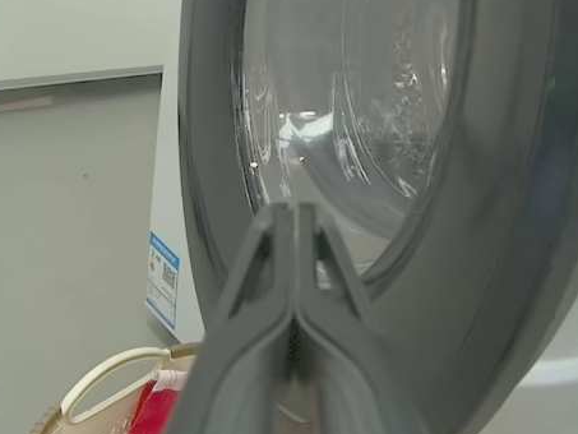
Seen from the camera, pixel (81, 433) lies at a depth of 49 cm.
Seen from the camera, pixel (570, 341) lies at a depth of 39 cm.
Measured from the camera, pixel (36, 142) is 129 cm away.
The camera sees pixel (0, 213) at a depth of 105 cm.
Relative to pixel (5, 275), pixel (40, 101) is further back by 54 cm.
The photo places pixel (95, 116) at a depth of 144 cm.
